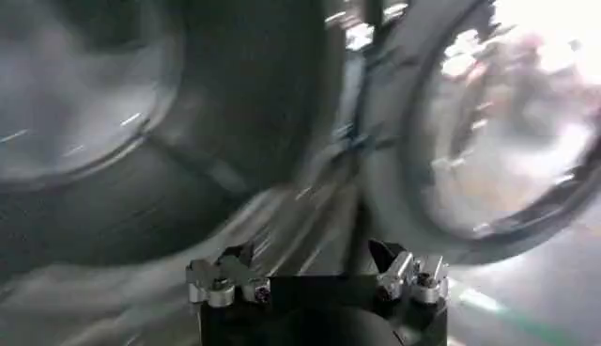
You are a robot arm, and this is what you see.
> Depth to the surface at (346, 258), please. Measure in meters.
Approx. 0.630 m.
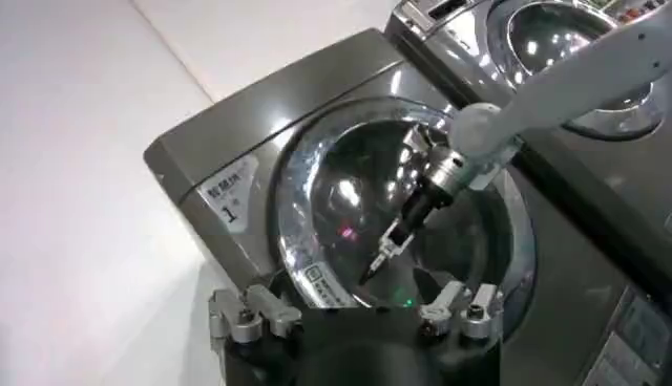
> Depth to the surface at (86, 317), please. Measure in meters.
Approx. 1.352 m.
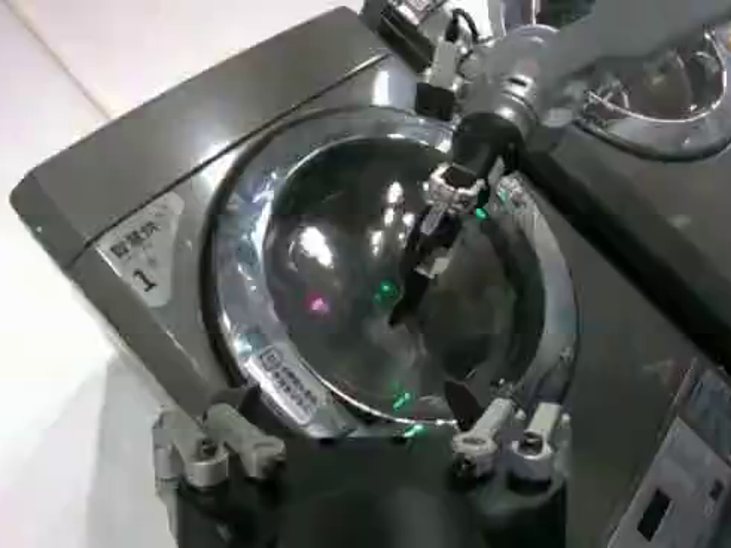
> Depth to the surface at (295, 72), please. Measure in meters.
Approx. 0.858 m.
